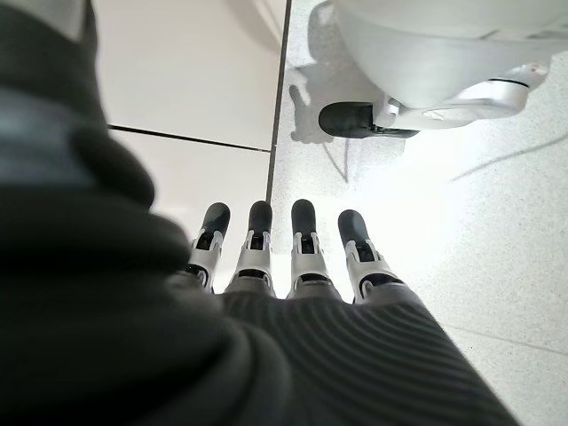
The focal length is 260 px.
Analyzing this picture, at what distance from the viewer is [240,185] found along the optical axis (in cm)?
39.2

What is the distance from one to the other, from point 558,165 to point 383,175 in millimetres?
270

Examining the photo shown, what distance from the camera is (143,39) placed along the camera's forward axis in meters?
0.201

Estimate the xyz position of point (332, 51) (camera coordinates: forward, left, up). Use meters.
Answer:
(0.500, -0.137, 0.308)

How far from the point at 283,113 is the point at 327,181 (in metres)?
0.165

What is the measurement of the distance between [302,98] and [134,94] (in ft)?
1.299

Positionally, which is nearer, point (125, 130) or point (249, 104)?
point (125, 130)

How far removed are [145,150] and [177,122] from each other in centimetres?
4.9

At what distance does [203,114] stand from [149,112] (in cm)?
7.8

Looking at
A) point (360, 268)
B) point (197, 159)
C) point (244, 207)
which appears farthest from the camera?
point (244, 207)

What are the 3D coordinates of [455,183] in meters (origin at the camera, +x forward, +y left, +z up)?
(0.472, -0.352, 0.054)

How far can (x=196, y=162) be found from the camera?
28.7 cm

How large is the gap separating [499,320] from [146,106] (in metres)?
0.655

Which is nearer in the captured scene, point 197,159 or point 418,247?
point 197,159

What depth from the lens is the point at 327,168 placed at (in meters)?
0.530

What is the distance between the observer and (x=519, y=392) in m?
0.469

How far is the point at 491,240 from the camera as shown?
1.529ft

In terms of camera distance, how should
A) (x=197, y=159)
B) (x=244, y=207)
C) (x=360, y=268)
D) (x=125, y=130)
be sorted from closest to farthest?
1. (x=360, y=268)
2. (x=125, y=130)
3. (x=197, y=159)
4. (x=244, y=207)

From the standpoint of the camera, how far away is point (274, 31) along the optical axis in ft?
1.370

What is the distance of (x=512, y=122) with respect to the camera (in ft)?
1.424

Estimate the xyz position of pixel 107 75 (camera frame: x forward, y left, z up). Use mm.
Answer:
(178, 103, 93)

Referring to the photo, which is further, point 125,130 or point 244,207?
point 244,207

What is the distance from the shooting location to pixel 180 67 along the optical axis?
9.56 inches
